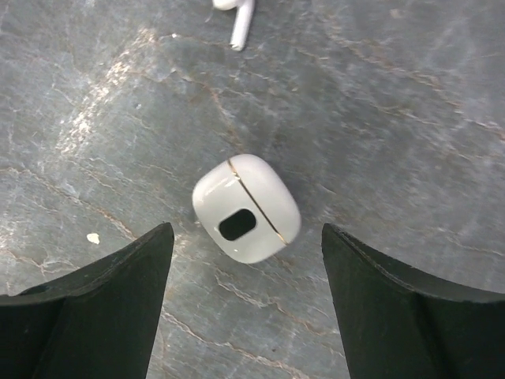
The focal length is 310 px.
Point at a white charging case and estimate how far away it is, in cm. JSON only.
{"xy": [245, 205], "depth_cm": 14.5}
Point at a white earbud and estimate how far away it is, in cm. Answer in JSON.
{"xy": [242, 27], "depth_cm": 14.2}
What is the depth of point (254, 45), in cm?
14.8
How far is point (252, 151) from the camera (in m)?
0.16
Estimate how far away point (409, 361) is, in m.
0.07
